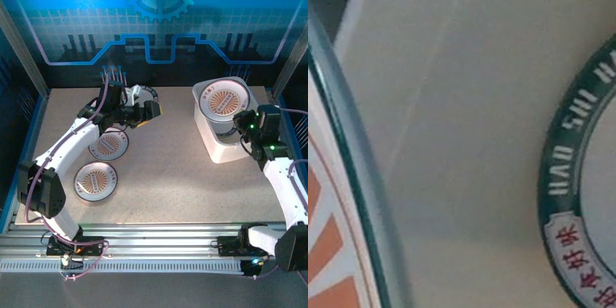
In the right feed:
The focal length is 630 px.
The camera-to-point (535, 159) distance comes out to 40.5 cm.
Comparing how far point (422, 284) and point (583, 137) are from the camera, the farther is point (583, 137).
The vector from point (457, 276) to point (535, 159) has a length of 9.9 cm.
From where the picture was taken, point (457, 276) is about 34.7 cm away.
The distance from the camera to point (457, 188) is 37.7 cm.
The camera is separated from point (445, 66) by 35.2 cm.
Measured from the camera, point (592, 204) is 37.4 cm away.
